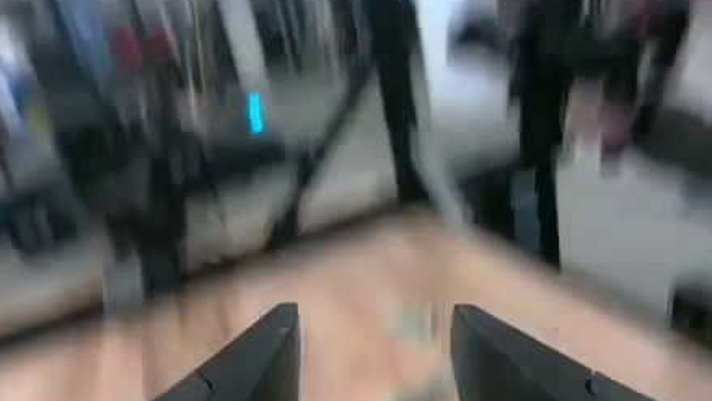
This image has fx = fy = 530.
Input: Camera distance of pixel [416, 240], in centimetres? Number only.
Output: 60.0
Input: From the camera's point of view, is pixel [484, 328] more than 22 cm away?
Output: No.
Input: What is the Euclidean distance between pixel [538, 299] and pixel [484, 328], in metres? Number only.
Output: 0.394
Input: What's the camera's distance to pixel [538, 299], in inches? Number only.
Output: 18.0
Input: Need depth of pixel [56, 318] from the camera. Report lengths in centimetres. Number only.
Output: 58.7
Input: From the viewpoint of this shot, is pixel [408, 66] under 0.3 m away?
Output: No.
